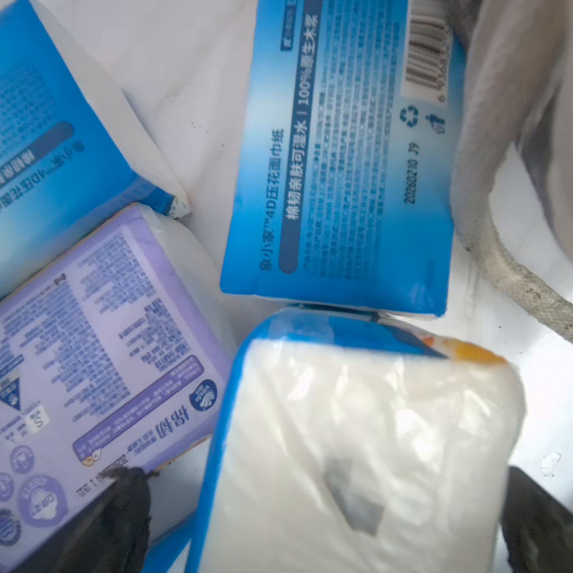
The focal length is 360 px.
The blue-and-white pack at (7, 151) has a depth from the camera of 0.144 meters.
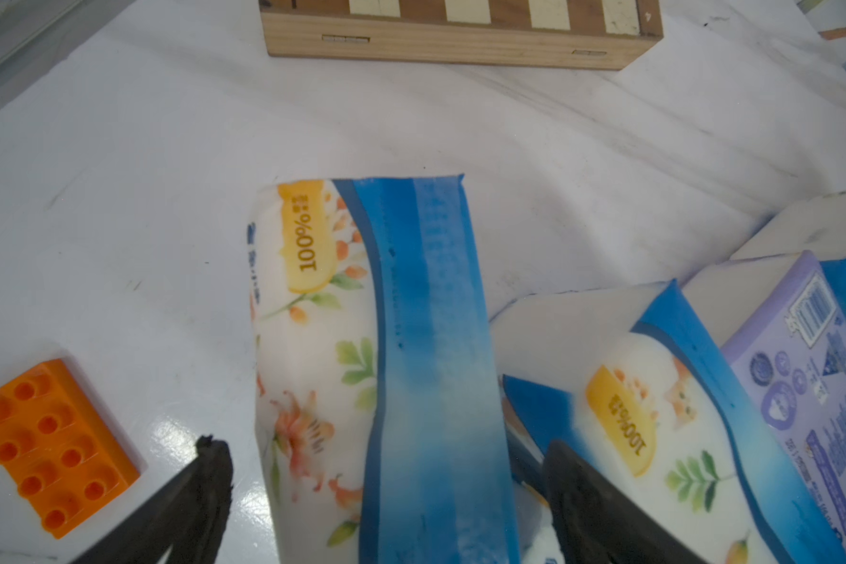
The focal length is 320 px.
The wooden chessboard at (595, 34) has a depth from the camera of 0.188 meters.
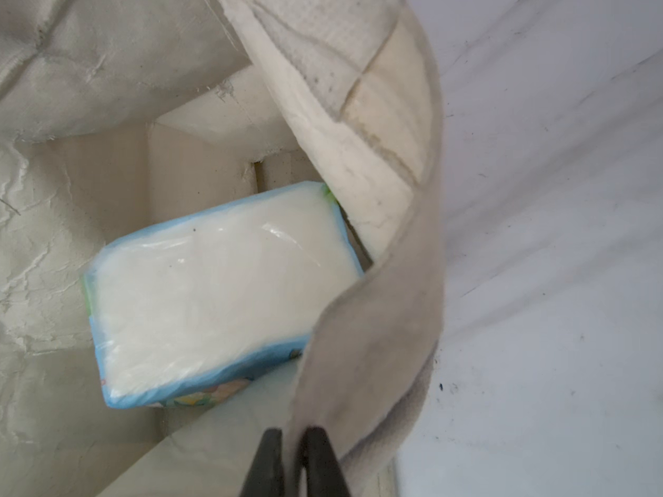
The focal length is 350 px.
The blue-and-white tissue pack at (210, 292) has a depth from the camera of 0.159 meters.
